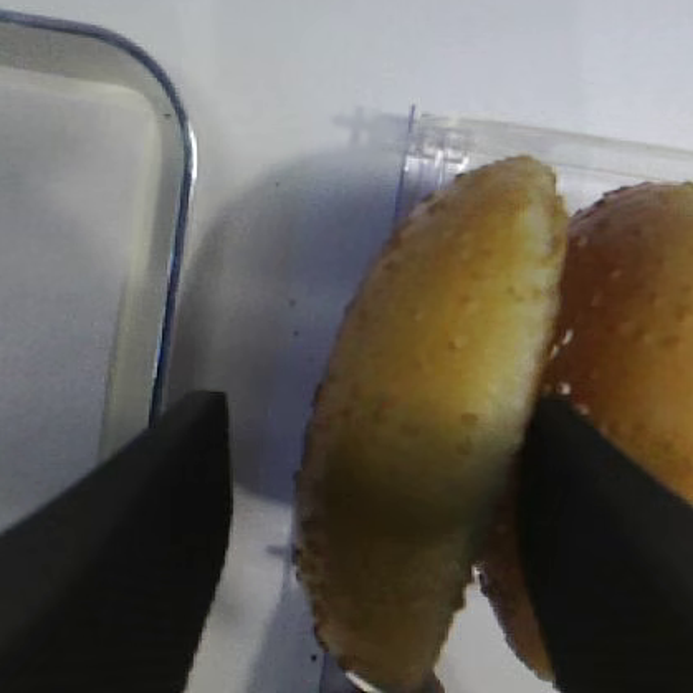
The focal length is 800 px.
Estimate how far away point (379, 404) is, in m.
0.112
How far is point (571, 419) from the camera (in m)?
0.109
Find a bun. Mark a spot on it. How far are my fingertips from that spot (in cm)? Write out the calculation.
Where the fingertips would meet: pixel (383, 436), depth: about 12.2 cm
Bun: pixel (432, 386), depth: about 10.9 cm
Forward = object depth - fingertip depth = 10.9 - 12.2 = -1.3 cm
Right of the fingertips: about 0.7 cm
Down from the fingertips: about -1.0 cm
Straight-line distance = sqrt(forward^2 + right^2 + down^2) = sqrt((-1.3)^2 + 0.7^2 + (-1.0)^2) = 1.8 cm
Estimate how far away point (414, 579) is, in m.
0.113
